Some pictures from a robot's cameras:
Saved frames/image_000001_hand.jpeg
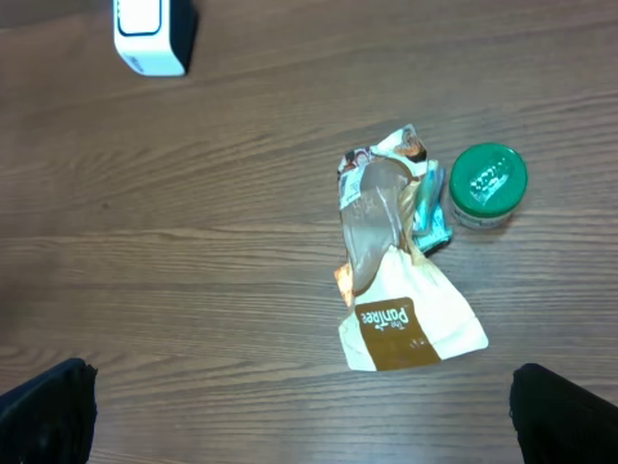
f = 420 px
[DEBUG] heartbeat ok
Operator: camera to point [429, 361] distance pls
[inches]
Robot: 14.5
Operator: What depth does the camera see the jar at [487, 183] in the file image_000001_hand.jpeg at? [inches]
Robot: 14.5
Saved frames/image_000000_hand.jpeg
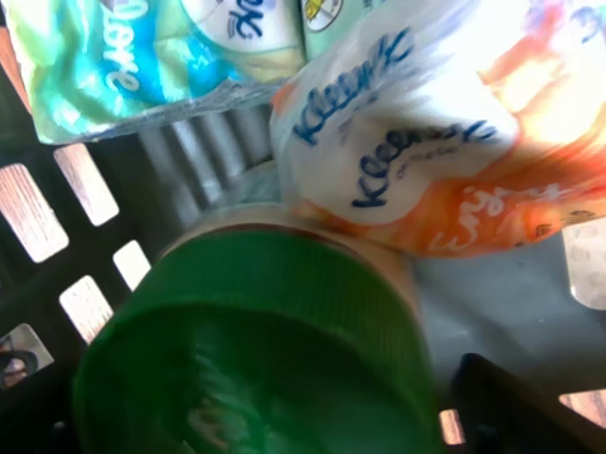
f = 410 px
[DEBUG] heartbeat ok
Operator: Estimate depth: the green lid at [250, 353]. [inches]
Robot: 2.5
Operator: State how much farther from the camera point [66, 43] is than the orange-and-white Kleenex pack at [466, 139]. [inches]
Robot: 1.4
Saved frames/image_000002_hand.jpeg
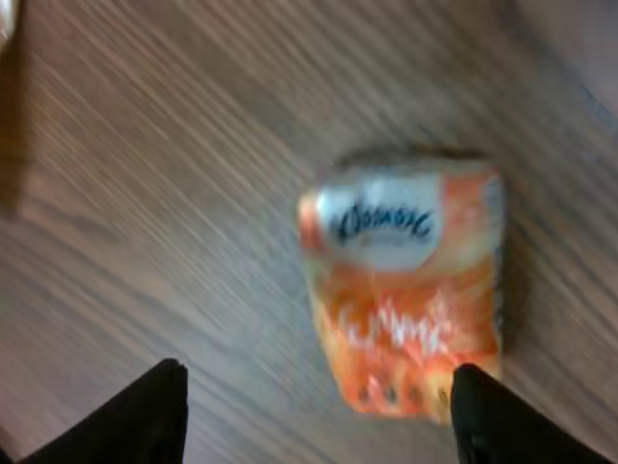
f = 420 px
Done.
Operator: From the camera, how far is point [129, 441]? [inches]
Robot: 2.8
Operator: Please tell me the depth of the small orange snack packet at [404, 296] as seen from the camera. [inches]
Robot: 4.5
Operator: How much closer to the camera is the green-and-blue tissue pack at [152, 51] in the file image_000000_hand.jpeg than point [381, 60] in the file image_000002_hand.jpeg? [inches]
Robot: 0.9
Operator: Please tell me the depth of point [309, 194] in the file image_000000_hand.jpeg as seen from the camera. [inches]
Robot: 3.2
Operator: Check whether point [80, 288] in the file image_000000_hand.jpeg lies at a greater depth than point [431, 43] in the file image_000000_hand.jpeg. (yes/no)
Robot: yes
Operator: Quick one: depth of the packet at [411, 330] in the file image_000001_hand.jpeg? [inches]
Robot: 14.1
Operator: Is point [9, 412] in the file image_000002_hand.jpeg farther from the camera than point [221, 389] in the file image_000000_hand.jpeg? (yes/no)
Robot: yes
